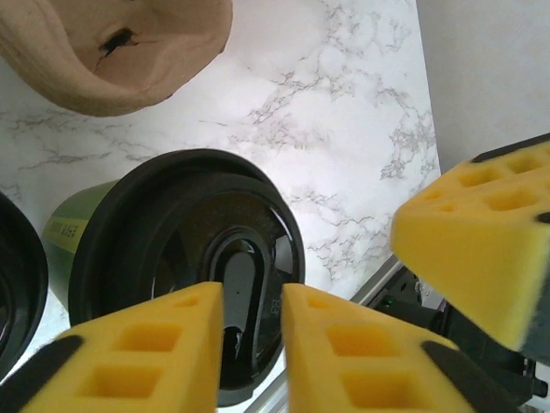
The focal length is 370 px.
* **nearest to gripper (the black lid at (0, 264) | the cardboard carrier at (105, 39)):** black lid
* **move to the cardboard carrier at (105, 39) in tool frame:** left by 7.6 cm, up by 4.8 cm, forward by 12.5 cm
